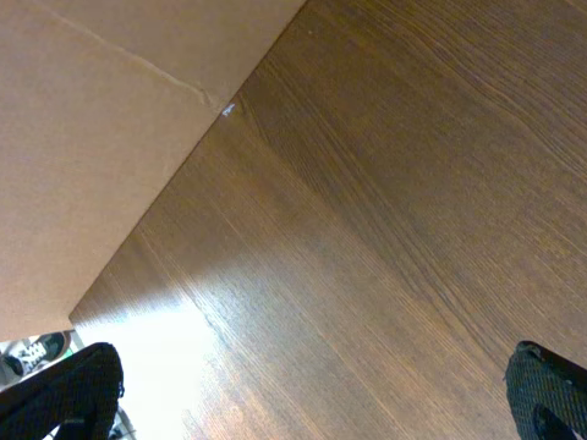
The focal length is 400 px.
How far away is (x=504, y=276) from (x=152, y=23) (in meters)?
0.378

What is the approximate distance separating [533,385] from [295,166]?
1.220 feet

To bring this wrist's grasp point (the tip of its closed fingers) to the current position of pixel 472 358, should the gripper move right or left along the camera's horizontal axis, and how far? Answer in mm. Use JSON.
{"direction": "right", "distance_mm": 156}

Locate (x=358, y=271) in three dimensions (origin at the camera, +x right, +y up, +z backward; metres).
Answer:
(0.067, -0.052, -0.398)

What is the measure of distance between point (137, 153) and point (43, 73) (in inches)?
5.34

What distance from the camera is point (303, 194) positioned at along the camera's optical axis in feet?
1.413

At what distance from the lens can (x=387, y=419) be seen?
377 millimetres

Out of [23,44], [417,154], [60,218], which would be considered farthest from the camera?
[60,218]

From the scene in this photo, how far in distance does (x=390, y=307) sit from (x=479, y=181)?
14.5 cm

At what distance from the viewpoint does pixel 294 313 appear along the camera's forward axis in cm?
42.8

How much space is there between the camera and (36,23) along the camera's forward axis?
29.5 cm

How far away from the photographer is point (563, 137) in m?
0.323

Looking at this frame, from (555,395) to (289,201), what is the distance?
1.224 ft

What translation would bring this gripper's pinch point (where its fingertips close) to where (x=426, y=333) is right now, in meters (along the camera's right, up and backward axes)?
(0.120, -0.072, -0.270)

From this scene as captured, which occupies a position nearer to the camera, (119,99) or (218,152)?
(119,99)

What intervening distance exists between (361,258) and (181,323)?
0.244 meters

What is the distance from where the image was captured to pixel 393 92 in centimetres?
39.3

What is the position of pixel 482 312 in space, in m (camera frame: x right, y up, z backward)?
(0.169, -0.083, -0.344)

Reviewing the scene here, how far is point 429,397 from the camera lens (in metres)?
0.360

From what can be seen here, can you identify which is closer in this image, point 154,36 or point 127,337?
point 154,36

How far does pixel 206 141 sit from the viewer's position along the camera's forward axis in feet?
1.622

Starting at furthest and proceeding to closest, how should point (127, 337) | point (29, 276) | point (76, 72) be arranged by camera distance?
point (127, 337), point (29, 276), point (76, 72)

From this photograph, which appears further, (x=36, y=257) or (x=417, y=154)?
(x=36, y=257)

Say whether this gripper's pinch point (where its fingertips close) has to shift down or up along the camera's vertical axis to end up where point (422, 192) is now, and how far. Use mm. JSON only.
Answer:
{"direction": "up", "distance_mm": 60}

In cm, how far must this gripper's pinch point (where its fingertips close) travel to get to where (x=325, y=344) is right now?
33.0

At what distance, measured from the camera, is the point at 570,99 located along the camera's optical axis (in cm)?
32.2

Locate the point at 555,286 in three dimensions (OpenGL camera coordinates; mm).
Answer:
(222, -56, -319)
